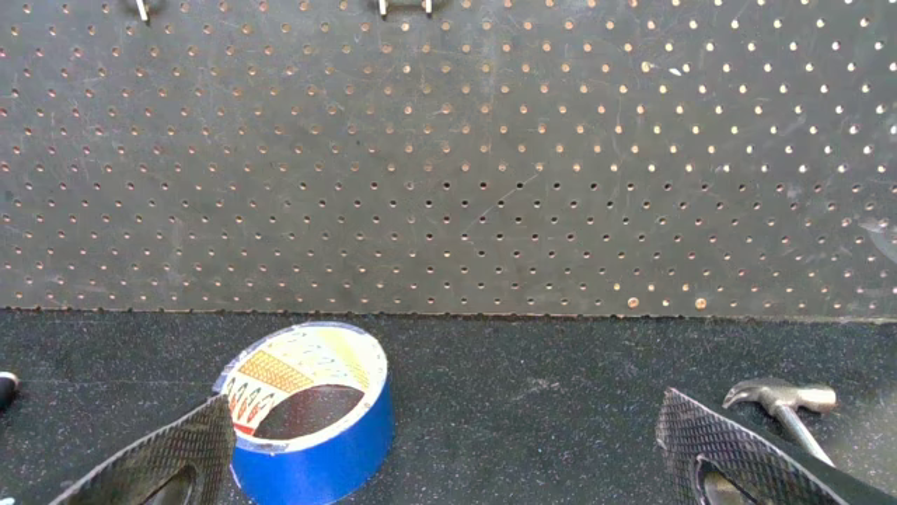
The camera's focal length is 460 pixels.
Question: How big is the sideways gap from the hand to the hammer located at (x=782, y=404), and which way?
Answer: Right by 195 millimetres.

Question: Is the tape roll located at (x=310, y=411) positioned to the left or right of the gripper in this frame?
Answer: Left.

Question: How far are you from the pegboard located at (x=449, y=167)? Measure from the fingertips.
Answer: 237 millimetres.

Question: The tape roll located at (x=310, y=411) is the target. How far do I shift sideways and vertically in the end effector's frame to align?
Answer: Left by 87 millimetres / down by 146 millimetres.

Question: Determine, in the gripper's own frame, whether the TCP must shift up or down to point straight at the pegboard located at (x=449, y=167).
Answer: Down.

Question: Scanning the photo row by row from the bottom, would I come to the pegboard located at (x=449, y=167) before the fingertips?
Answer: No.

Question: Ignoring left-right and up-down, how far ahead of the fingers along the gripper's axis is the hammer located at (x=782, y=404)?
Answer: 125 millimetres.

